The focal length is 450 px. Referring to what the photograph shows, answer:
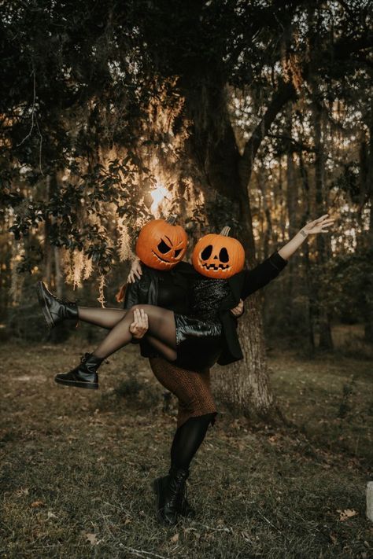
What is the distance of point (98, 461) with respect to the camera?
485 centimetres

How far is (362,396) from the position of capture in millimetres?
10375

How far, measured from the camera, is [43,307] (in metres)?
3.55

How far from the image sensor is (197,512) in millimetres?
3750

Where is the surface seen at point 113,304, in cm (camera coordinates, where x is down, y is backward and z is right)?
(92, -1658, -266)

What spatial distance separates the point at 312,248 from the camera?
2292 cm

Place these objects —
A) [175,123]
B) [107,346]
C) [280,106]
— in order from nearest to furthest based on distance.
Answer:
1. [107,346]
2. [175,123]
3. [280,106]

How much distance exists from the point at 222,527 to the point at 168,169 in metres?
3.77

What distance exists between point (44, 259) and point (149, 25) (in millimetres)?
3292

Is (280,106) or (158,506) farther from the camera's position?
(280,106)

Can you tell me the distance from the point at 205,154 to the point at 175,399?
4.05m

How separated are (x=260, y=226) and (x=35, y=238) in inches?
537

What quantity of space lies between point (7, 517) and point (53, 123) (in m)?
4.13

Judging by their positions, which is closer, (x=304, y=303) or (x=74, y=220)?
(x=74, y=220)

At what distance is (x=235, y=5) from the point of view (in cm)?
547

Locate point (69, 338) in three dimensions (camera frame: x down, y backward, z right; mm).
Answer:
(2130, -16344, -4217)

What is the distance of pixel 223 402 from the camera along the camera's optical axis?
6.93 meters

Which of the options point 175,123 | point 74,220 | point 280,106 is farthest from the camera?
point 280,106

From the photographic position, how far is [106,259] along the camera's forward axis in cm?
469

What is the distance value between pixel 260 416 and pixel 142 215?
12.4ft

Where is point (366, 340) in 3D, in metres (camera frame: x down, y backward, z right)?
(2.21, -16.53, 6.56)

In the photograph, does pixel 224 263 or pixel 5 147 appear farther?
pixel 5 147

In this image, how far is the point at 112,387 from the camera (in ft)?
32.0
